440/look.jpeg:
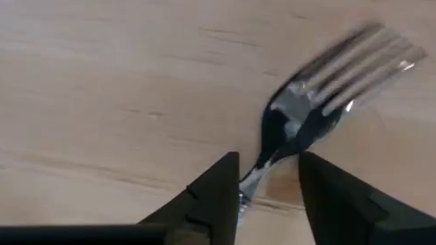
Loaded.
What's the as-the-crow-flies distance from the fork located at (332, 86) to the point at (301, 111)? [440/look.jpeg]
I'd say 1.4 cm.
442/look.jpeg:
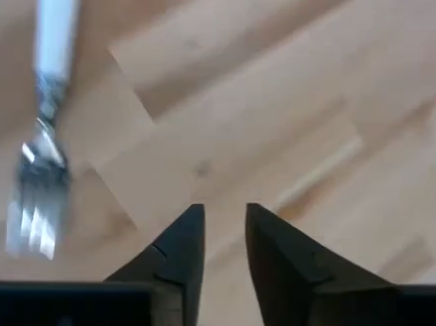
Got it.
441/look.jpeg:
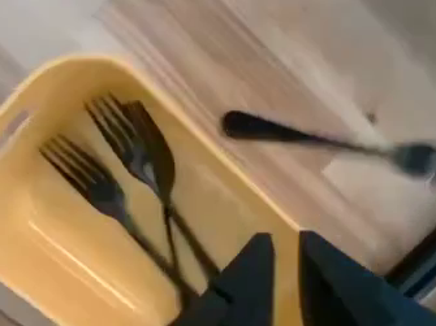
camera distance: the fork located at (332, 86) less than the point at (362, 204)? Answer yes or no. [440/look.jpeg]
no
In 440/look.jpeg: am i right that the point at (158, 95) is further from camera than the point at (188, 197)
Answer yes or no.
yes
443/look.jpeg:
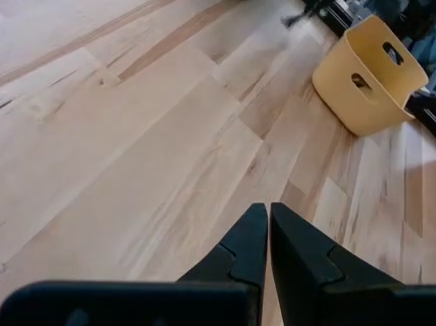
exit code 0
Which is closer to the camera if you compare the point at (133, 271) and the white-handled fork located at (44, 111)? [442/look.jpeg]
Pretty sure it's the point at (133, 271).
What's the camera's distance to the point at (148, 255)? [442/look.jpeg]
The point at (148, 255) sits about 6.7 cm away.
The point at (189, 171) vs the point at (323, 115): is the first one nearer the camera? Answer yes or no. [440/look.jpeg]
no
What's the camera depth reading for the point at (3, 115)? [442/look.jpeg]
Somewhere near 14.8 cm.
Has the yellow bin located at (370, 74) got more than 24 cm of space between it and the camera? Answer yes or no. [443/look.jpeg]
yes
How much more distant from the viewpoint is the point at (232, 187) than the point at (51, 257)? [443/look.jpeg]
Roughly 9.5 cm farther from the camera.
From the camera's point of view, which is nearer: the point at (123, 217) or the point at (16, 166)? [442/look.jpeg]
The point at (16, 166) is closer to the camera.
